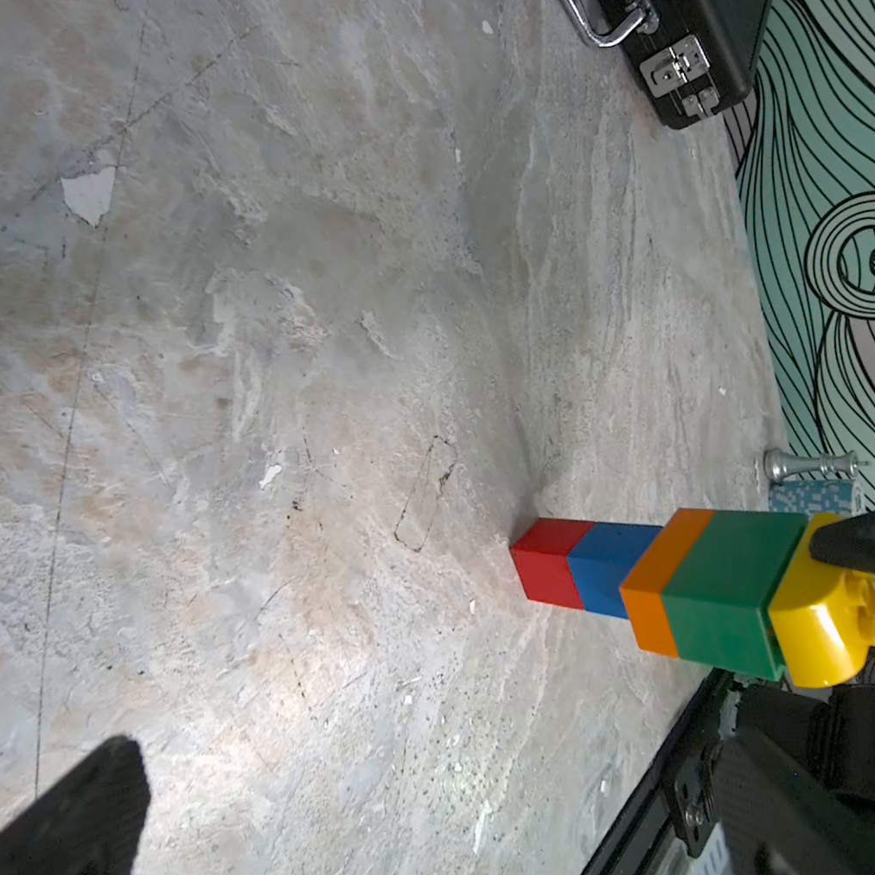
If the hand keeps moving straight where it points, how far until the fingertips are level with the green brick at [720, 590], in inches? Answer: around 4.6 inches
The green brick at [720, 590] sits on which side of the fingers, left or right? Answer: right
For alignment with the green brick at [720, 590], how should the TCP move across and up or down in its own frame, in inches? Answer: 4.5 inches right; 2.8 inches down
